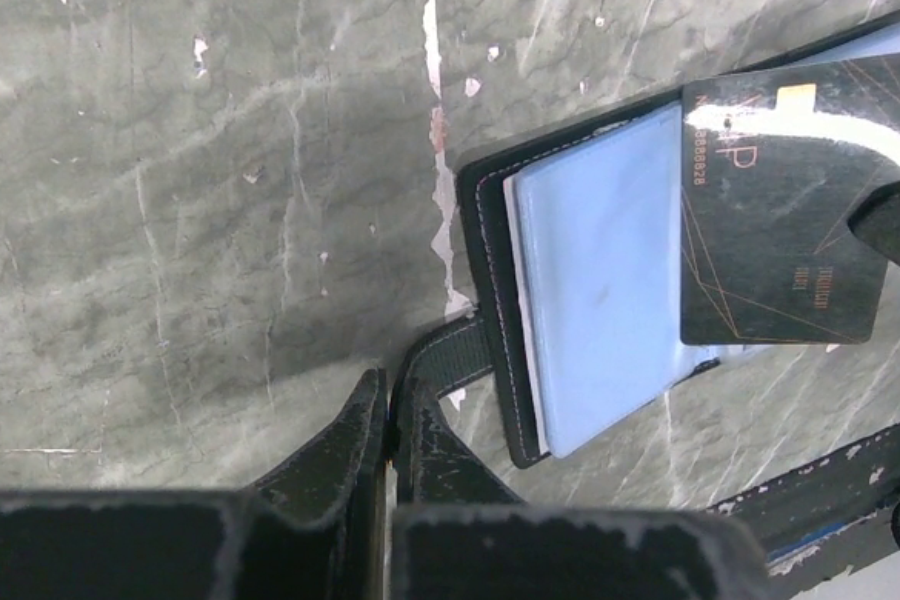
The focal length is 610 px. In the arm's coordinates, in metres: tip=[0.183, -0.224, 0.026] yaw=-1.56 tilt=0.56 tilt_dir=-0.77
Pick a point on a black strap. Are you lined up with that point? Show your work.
Black strap: pixel (453, 353)
Spot straight below the gripper: (403, 354)
Offset right in the image: about 0.014 m
Offset up in the image: about -0.001 m
Image right, in the arm's axes = (cos(yaw), sin(yaw)) = (cos(-1.56), sin(-1.56)) = (0.011, -1.000)
Image up, in the arm's axes = (-sin(yaw), cos(yaw)) = (1.000, 0.011)
Move = offset right * image right + offset up * image up = 0.014 * (0.011, -1.000) + (-0.001) * (1.000, 0.011) = (-0.001, -0.014) m
Target = tip + move = (0.183, -0.224) + (-0.001, -0.014) = (0.182, -0.238) m
Length of the move = sqrt((-0.001)^2 + (-0.014)^2) = 0.014 m
Lined up (within 0.02 m)? 0.014 < 0.02, so yes
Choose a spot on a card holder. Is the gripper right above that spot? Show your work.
Card holder: pixel (599, 283)
Spot straight below the gripper: (403, 354)
Offset right in the image: about 0.055 m
Offset up in the image: about 0.015 m
Image right, in the arm's axes = (cos(yaw), sin(yaw)) = (cos(-1.56), sin(-1.56)) = (0.011, -1.000)
Image up, in the arm's axes = (-sin(yaw), cos(yaw)) = (1.000, 0.011)
Move = offset right * image right + offset up * image up = 0.055 * (0.011, -1.000) + 0.015 * (1.000, 0.011) = (0.016, -0.055) m
Target = tip + move = (0.183, -0.224) + (0.016, -0.055) = (0.199, -0.279) m
Length of the move = sqrt(0.016^2 + (-0.055)^2) = 0.057 m
Lined up (within 0.02 m)? 0.057 >= 0.02, so no
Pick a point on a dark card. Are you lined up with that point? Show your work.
Dark card: pixel (780, 206)
Spot straight below the gripper: (403, 354)
Offset right in the image: about 0.101 m
Offset up in the image: about 0.036 m
Image right, in the arm's axes = (cos(yaw), sin(yaw)) = (cos(-1.56), sin(-1.56)) = (0.011, -1.000)
Image up, in the arm's axes = (-sin(yaw), cos(yaw)) = (1.000, 0.011)
Move = offset right * image right + offset up * image up = 0.101 * (0.011, -1.000) + 0.036 * (1.000, 0.011) = (0.037, -0.101) m
Target = tip + move = (0.183, -0.224) + (0.037, -0.101) = (0.220, -0.325) m
Length of the move = sqrt(0.037^2 + (-0.101)^2) = 0.108 m
Lined up (within 0.02 m)? 0.108 >= 0.02, so no
